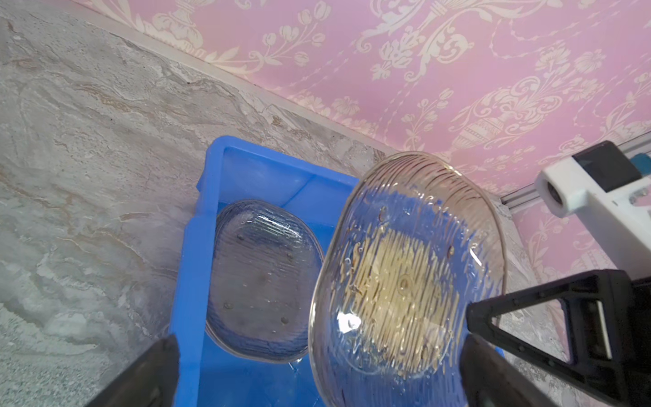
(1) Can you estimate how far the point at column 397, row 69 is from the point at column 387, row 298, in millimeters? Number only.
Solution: 377
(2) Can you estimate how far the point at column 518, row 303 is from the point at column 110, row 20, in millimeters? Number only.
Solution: 512
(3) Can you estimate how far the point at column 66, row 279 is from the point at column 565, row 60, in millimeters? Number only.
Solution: 690
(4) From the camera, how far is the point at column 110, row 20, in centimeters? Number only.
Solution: 36.8
